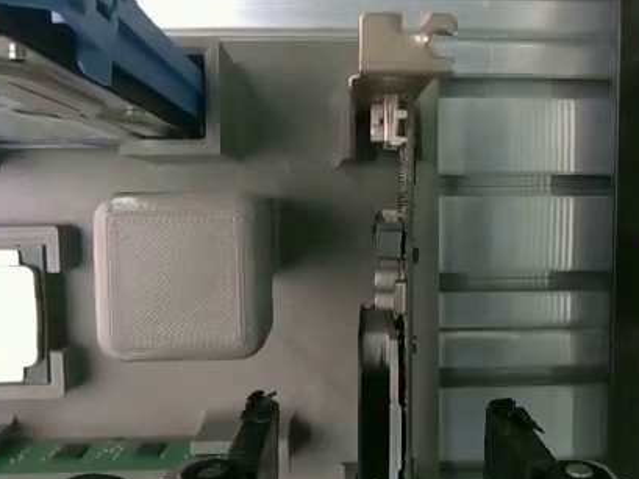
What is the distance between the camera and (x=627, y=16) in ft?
0.736

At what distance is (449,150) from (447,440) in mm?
121

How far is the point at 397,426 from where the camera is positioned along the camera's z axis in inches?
6.71

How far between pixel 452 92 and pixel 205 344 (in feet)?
0.581

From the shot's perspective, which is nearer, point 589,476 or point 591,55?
point 589,476

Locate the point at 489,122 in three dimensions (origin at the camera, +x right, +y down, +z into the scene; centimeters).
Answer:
(7.0, -4.8, 24.6)

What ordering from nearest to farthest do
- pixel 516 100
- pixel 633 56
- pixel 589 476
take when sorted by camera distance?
pixel 589 476 → pixel 633 56 → pixel 516 100

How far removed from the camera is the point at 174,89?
0.176 metres

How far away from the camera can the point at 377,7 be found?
245 millimetres

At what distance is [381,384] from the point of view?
6.71 inches

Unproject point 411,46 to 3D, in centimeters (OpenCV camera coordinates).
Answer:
(1.8, -3.8, 12.0)

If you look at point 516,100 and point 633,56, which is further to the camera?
point 516,100

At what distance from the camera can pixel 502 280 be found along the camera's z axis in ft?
0.822

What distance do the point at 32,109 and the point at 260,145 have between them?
10.3 centimetres

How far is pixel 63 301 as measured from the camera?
0.806ft

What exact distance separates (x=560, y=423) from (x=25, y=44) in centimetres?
23.9

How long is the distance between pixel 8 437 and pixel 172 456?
6.8 centimetres

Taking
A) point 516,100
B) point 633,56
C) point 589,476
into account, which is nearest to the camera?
point 589,476

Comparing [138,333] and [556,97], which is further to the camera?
[556,97]

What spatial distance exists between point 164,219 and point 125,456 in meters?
0.164

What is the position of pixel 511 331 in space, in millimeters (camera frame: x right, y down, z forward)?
(80, 38, 252)

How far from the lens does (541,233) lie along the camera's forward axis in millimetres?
248

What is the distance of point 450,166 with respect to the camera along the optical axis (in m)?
0.248
